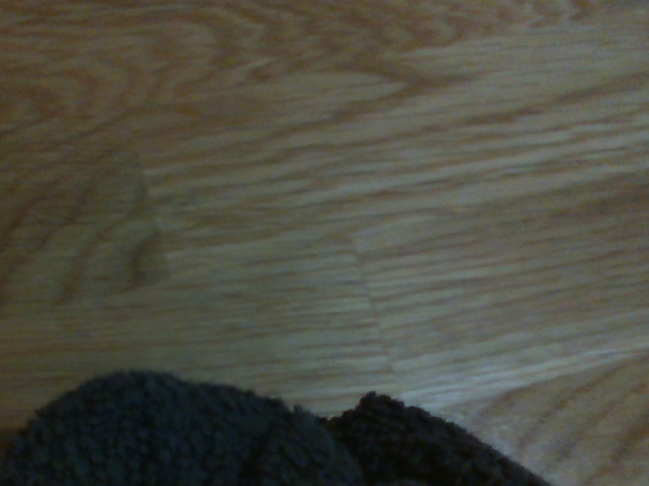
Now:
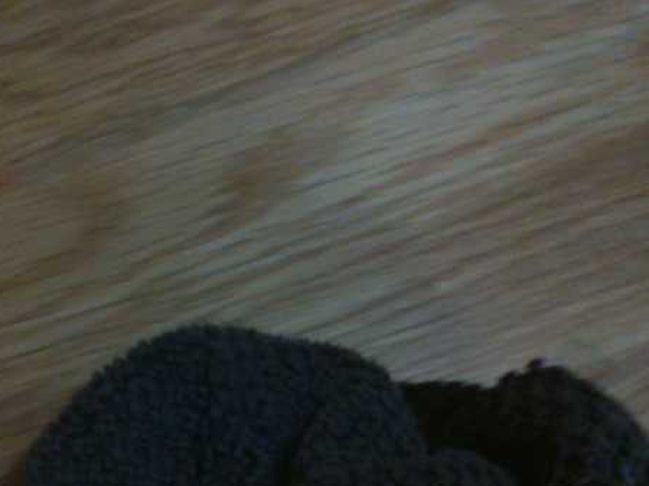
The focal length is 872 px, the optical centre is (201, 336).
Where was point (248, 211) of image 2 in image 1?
out of view
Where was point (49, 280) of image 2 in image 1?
[601, 94]
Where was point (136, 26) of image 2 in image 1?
out of view
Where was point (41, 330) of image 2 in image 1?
[595, 135]
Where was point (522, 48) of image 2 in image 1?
out of view
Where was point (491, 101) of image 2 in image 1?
out of view
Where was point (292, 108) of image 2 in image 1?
out of view
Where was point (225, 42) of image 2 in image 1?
out of view
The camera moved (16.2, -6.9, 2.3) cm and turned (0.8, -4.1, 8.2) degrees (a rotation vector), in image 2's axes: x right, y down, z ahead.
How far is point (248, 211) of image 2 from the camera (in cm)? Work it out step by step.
Match in image 1: out of view, so can't triangulate
Depth ~ 23.2 cm
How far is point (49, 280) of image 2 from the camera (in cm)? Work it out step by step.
Match in image 1: (601, 94)
Lens distortion: small
Without the rotation = (601, 94) rotated by (-0.8, 4.1, -8.2) degrees = (637, 38)
Disparity in x = 637 - 49 = 588 px
Pixels from centre = 637 - 201 = 436 px
Depth = (focal length * move right - pixels from centre * move ahead) / disparity = (872 * 16.2 - 436 * 2.3) / 588 = (14126.4 - 1002.8) / 588 = 13123.6 / 588 = 22.3 cm
